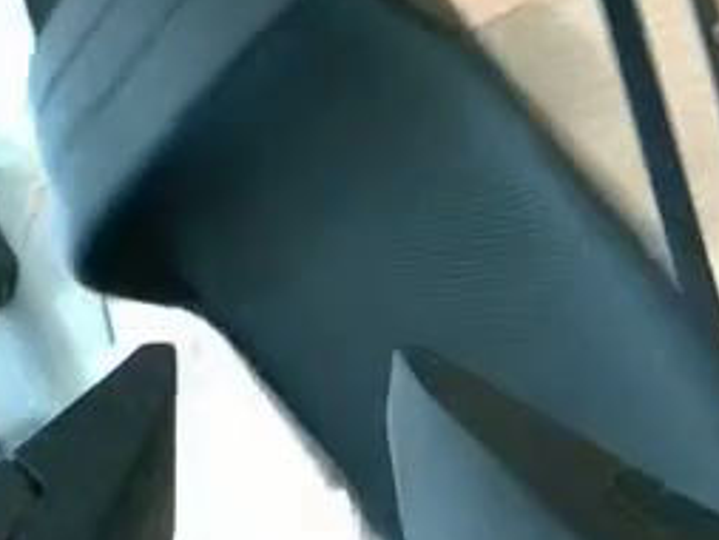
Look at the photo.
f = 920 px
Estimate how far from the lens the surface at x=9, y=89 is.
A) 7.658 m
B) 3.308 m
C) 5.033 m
B
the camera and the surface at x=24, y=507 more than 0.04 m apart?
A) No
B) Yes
B
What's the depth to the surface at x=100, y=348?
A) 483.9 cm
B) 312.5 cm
B
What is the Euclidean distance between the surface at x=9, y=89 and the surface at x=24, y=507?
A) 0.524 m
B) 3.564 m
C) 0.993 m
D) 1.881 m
B
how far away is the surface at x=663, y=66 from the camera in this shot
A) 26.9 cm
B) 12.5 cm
A
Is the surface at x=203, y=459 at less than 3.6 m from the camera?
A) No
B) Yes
B
